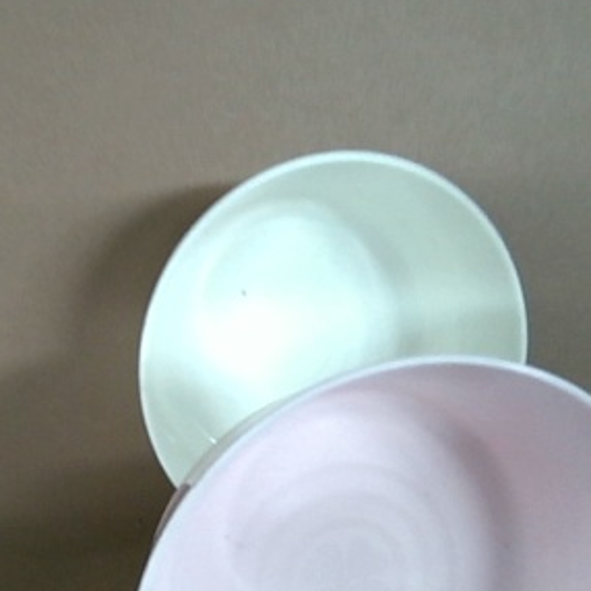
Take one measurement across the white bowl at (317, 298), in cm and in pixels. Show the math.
Real span: about 11.2 cm
Opposite edges: (139, 356), (494, 230)
Span in pixels = sqrt((494 - 139)^2 + (356 - 230)^2) = 377 px
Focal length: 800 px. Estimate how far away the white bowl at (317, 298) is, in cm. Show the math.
Distance from the camera = focal length * real span / span in pixels = 800 * 11.2 / 377 = 23.8 cm
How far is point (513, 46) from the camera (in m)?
0.263
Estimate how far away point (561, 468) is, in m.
0.170
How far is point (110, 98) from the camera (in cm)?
24.0
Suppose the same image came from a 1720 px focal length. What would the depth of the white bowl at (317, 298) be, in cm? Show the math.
Distance from the camera = focal length * real span / span in pixels = 1720 * 11.2 / 377 = 51.1 cm
